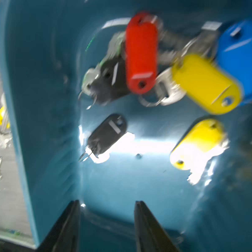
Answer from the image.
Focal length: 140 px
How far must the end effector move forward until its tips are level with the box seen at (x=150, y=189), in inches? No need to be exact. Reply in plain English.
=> The remaining forward travel before the fingers are even with the box seen at (x=150, y=189) is 2 inches.
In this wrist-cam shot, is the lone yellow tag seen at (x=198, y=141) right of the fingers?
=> yes
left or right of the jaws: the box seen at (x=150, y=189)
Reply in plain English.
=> Horizontally, the box seen at (x=150, y=189) is offset from the gripper to the right.
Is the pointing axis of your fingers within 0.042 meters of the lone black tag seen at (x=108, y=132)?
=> yes
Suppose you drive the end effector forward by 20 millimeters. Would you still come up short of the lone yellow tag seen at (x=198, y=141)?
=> yes
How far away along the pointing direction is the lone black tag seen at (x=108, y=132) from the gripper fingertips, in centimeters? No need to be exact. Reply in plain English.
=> In the gripper's forward direction, the gap from the tips to the lone black tag seen at (x=108, y=132) measures 6 centimeters.
